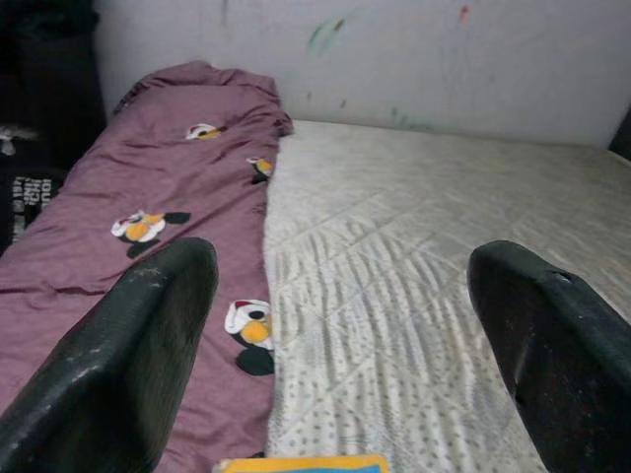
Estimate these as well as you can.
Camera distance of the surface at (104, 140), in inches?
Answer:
37.2
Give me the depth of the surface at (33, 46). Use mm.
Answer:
868
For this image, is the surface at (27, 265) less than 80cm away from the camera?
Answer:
yes
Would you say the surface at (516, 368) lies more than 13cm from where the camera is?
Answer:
no
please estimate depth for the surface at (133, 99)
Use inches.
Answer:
44.9
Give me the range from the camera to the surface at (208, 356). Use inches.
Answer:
19.7
